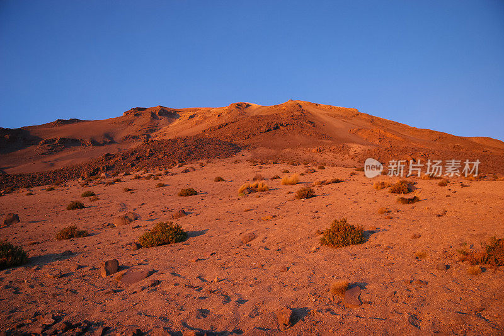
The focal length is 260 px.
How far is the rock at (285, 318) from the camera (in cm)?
391.4
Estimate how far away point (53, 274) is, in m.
6.160
